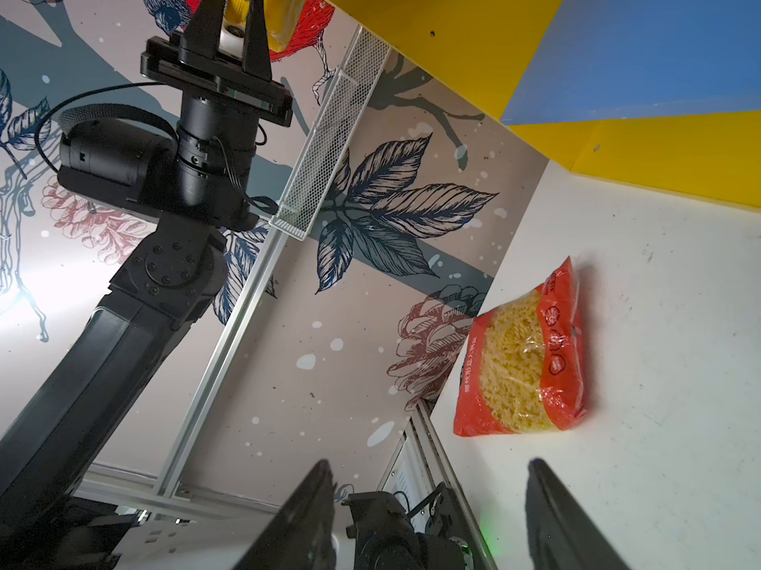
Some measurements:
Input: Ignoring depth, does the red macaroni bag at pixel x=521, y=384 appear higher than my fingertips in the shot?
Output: Yes.
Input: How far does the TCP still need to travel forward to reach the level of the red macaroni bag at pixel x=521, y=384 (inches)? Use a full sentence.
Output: The red macaroni bag lies ahead of the gripper tips, along the gripper axis, by 9.0 inches.
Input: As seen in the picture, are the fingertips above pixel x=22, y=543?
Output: Yes.
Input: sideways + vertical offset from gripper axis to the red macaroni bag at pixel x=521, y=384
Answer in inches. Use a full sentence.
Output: Aligning the claw with the red macaroni bag at pixel x=521, y=384 in the gripper frame takes 4.2 inches to the right and 7.2 inches down.
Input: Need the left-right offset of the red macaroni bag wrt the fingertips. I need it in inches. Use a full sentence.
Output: The left-right offset of the red macaroni bag with respect to the end effector is 4.2 inches to the right.
